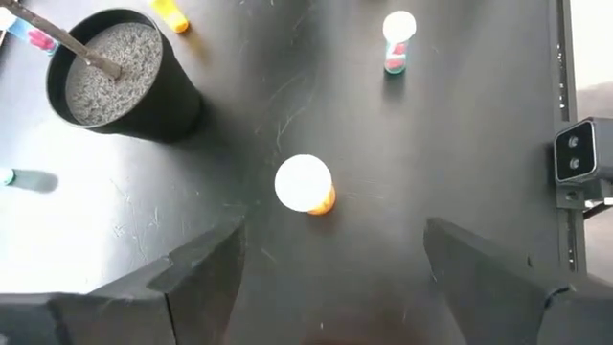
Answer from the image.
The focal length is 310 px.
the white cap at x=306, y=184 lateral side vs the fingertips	Left
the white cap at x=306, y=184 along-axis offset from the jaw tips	13.9 centimetres
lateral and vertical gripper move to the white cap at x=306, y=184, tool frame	Left by 1.3 centimetres, down by 3.8 centimetres
